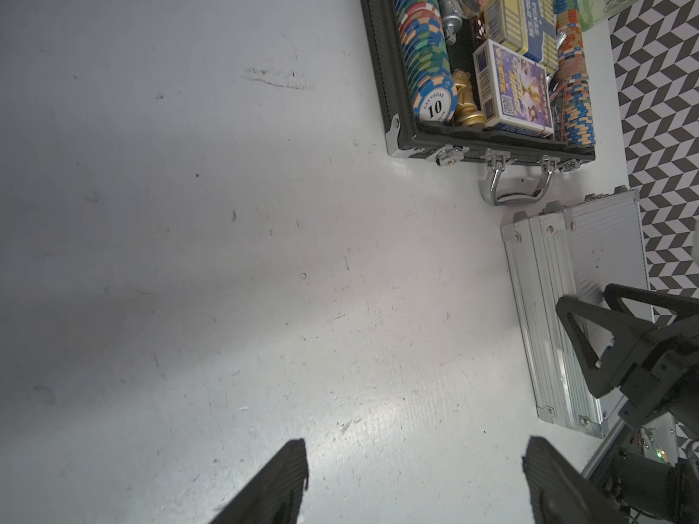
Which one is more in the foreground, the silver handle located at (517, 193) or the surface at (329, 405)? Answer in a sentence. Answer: It looks like the surface at (329, 405) is nearer.
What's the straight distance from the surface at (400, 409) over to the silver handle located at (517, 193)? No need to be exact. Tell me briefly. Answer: roughly 238 mm
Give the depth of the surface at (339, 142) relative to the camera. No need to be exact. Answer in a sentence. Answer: The surface at (339, 142) sits about 207 mm away.
